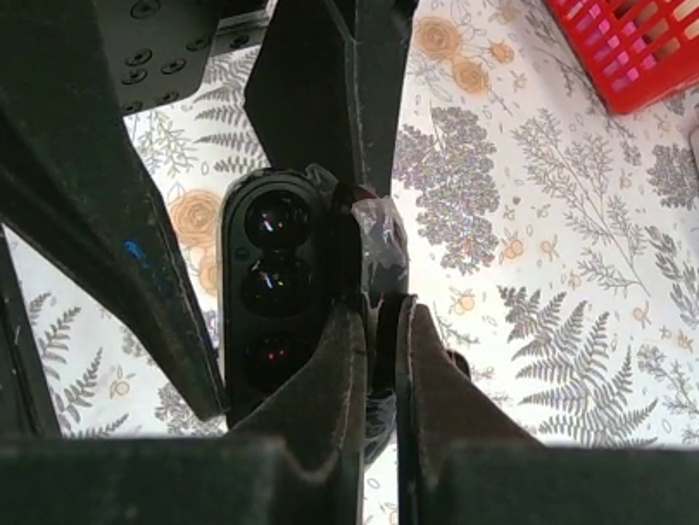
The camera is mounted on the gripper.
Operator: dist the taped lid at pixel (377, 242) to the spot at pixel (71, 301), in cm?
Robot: approximately 34.0 centimeters
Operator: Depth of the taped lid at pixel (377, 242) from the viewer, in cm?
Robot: approximately 13.8 centimeters
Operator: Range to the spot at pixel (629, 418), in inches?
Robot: approximately 19.0 inches
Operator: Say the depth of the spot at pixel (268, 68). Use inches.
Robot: approximately 6.8 inches
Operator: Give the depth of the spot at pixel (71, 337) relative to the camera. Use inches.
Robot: approximately 16.6 inches
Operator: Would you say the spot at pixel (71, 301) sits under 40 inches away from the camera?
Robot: yes
